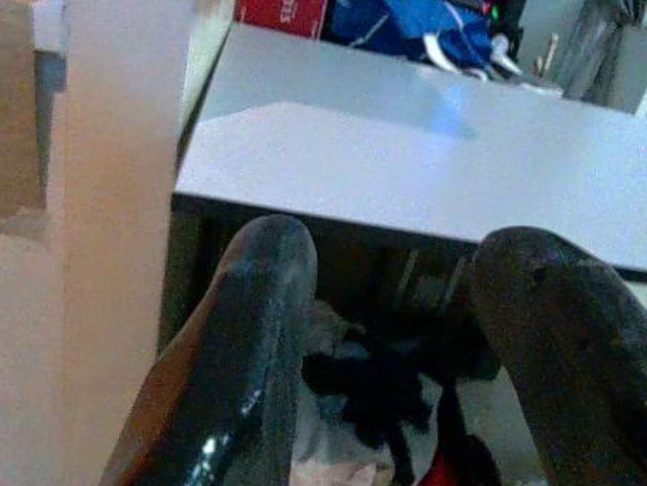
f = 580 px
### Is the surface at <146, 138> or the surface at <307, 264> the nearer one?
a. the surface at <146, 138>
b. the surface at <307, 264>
b.

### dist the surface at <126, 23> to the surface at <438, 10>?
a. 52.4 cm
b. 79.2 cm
b.

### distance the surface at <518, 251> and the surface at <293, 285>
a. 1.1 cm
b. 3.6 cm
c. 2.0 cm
b.

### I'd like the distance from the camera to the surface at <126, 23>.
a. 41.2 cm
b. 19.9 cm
a.

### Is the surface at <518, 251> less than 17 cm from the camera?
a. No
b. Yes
b.

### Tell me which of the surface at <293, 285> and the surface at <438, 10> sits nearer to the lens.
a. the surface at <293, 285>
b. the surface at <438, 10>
a.

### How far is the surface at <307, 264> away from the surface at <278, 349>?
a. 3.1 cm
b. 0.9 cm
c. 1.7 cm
a.

